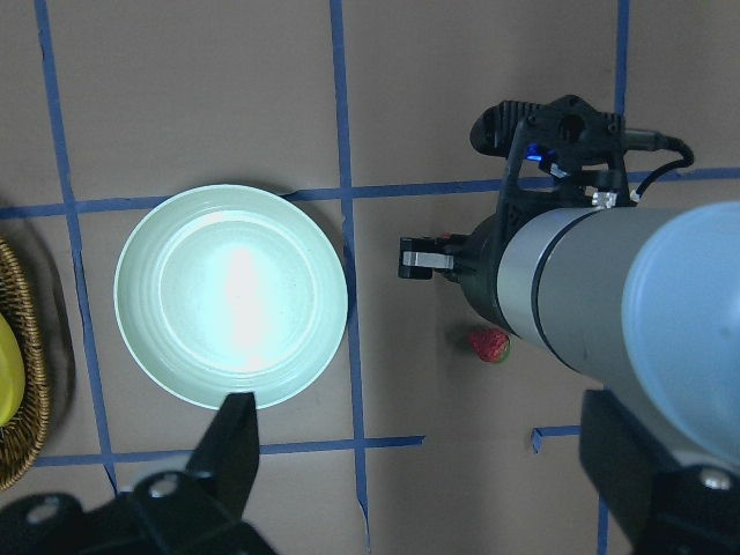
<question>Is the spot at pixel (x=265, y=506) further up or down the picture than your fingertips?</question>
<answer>Down.</answer>
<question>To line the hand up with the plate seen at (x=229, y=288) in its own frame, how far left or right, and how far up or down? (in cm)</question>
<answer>15.1cm left, 3.9cm down.</answer>
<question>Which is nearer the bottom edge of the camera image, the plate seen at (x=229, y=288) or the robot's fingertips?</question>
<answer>The robot's fingertips.</answer>
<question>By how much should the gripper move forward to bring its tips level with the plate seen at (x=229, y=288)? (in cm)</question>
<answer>~31.4cm.</answer>
